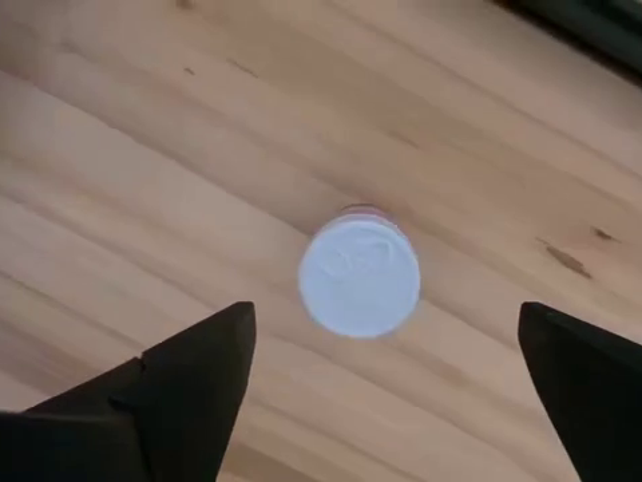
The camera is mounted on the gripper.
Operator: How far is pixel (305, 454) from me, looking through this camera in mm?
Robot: 236 millimeters.
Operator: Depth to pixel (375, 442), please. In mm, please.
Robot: 231 millimeters.
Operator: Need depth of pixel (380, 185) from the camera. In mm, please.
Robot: 210 millimeters.
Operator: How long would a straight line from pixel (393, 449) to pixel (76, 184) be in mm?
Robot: 214 millimeters.
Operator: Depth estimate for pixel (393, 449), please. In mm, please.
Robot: 230 millimeters.
